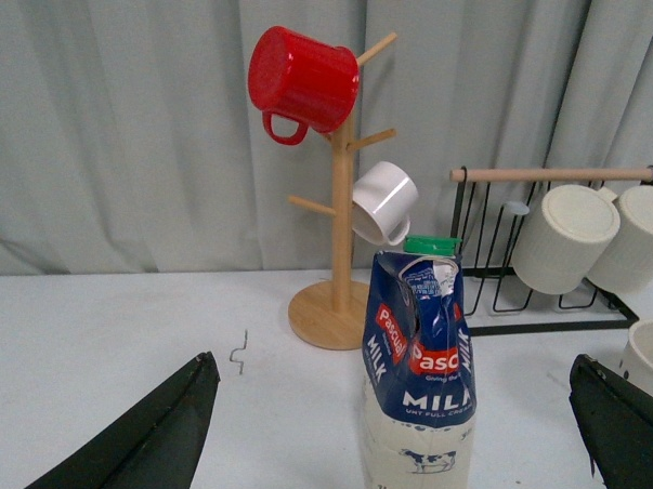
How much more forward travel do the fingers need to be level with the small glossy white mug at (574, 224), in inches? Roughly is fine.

12 inches

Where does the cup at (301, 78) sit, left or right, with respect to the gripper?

Left

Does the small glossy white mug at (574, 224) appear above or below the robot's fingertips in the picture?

Above

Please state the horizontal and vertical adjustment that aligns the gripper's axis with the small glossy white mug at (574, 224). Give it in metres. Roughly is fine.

Right: 0.21 metres; down: 0.10 metres

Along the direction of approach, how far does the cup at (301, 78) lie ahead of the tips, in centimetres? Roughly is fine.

28 centimetres

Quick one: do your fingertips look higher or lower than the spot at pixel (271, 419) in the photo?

Higher

